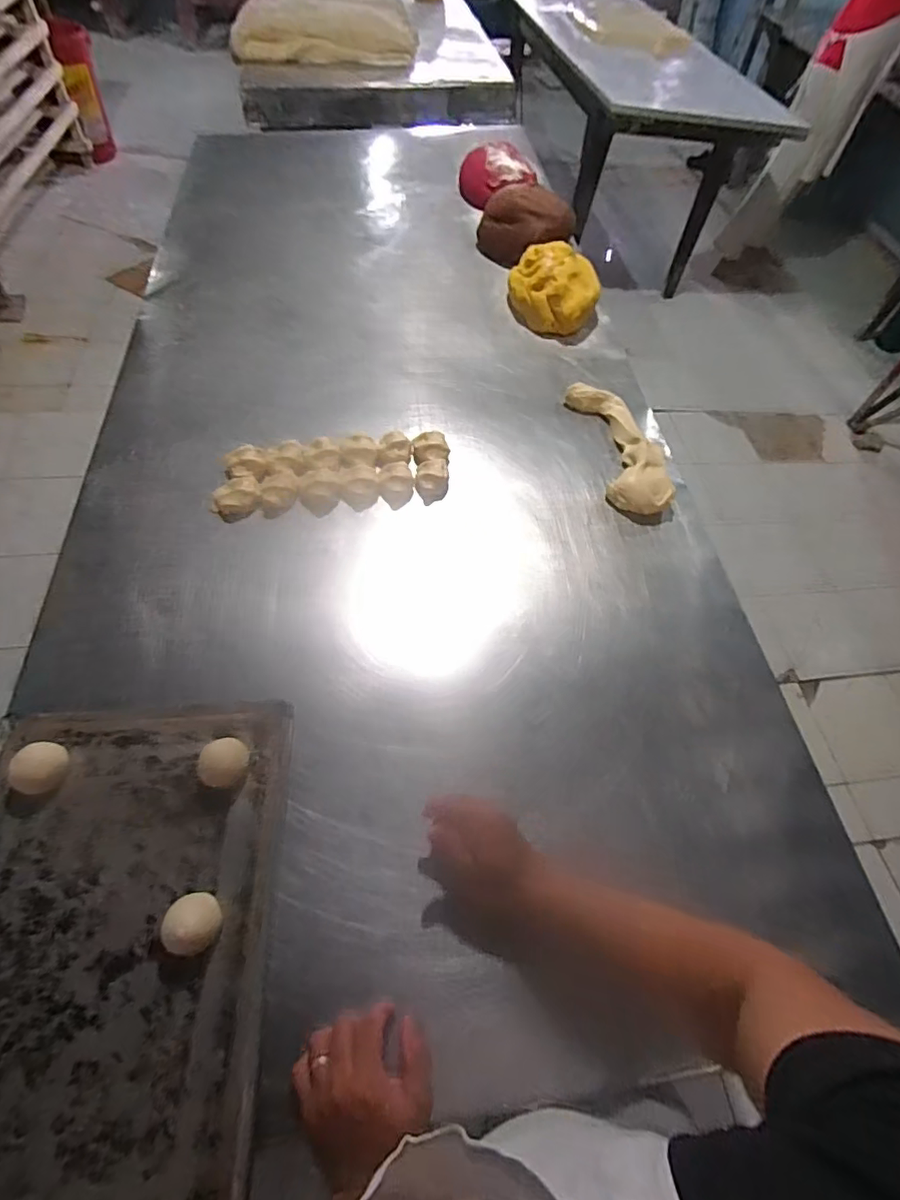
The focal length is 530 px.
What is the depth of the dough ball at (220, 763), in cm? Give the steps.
Endpoints: (196, 763), (249, 763)
Physical size ≈ 5.9 cm
Apparent size = 249 − 196 = 53 px
Distance = focal length × physical size ÷ apparent size = 530 × 5.9 ÷ 53 = 59.0 cm
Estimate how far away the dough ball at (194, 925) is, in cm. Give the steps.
Endpoints: (191, 893), (190, 957)
Physical size ≈ 6.1 cm
Apparent size = √((191 − 190)² + (957 − 893)²) = 64 px
Distance = focal length × physical size ÷ apparent size = 530 × 6.1 ÷ 64 = 50.5 cm
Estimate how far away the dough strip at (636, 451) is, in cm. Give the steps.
Endpoints: (593, 386), (653, 520)
Physical size ≈ 24.7 cm
Apparent size = √((653 − 593)² + (520 − 386)²) = 147 px
Distance = focal length × physical size ÷ apparent size = 530 × 24.7 ÷ 147 = 89.1 cm
